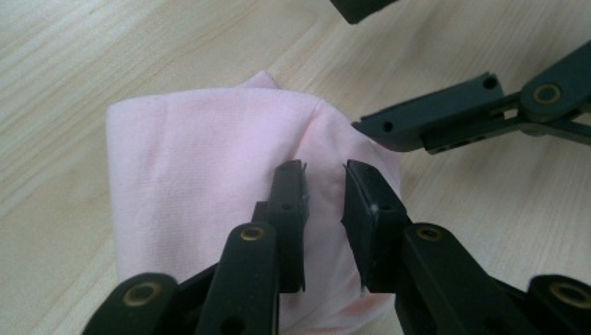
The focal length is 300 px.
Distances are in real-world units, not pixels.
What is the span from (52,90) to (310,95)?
4.28 inches

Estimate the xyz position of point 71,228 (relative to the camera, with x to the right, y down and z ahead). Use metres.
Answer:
(-0.082, 0.022, 0.110)

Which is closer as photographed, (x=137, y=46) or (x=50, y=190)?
(x=50, y=190)

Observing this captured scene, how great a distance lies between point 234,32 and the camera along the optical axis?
14.2cm

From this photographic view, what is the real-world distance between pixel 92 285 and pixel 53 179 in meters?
0.043

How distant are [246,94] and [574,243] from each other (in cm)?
15.6

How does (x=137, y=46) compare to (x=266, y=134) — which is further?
(x=137, y=46)

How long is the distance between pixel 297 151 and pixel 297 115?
0.45 inches

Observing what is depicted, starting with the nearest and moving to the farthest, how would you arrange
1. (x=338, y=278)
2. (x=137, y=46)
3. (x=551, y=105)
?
(x=551, y=105) < (x=338, y=278) < (x=137, y=46)

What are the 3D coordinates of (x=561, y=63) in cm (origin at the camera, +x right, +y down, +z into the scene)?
(6.2, -2.4, 7.0)

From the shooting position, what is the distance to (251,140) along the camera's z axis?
92 millimetres

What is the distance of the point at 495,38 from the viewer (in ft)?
0.532

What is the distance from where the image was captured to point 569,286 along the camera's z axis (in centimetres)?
5.4

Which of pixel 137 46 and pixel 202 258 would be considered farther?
pixel 137 46

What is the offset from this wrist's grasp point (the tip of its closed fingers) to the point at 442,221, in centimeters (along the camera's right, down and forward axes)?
(5.2, 2.1, 1.6)

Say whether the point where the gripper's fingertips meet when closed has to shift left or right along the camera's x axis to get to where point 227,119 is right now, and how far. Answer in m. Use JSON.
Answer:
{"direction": "left", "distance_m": 0.030}

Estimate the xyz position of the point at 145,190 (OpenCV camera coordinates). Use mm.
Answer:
(-41, 6, 82)

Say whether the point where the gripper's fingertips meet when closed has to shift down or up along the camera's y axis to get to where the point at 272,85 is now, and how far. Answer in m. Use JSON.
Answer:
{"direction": "up", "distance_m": 0.039}

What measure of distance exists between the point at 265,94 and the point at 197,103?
21 millimetres

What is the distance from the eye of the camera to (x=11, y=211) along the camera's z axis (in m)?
0.109

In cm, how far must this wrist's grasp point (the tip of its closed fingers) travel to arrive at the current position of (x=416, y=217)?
4.7

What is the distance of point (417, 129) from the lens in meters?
0.088

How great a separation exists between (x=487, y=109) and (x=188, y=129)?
3.25 inches

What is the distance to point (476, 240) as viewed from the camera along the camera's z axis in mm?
127

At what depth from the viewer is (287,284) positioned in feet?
0.226

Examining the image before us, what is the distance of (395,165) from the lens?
10.7cm

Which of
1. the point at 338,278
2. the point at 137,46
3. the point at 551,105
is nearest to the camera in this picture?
the point at 551,105
